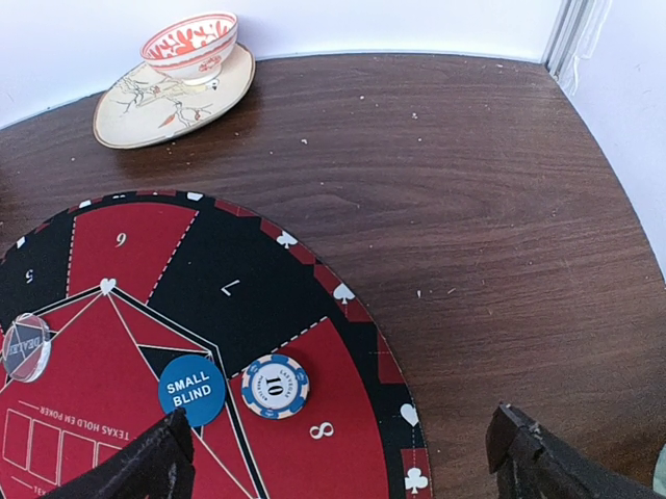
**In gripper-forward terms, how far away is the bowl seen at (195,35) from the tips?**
369mm.

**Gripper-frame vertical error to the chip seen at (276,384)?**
Down: 67mm.

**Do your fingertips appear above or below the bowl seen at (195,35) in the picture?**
Below.

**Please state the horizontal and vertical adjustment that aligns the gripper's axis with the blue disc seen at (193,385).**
Left: 95mm and down: 76mm.

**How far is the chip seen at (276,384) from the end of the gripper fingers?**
116mm.

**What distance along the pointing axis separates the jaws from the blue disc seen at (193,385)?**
87mm.

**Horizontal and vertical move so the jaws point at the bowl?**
Left: 179mm and up: 182mm.

